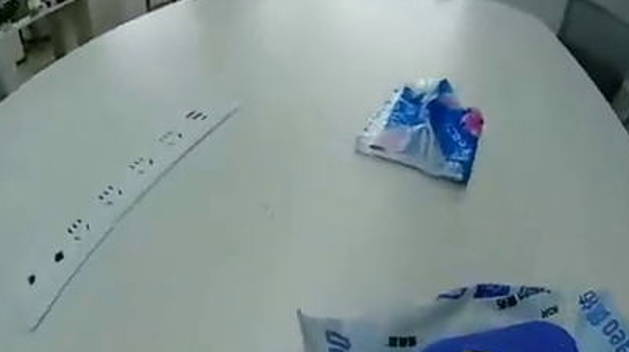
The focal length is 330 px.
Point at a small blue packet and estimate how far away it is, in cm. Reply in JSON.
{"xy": [423, 130], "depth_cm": 25.4}
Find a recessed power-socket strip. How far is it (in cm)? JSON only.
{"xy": [108, 211], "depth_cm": 21.8}
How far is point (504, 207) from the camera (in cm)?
26.3
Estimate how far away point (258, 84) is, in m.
0.36
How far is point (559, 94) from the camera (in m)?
0.48
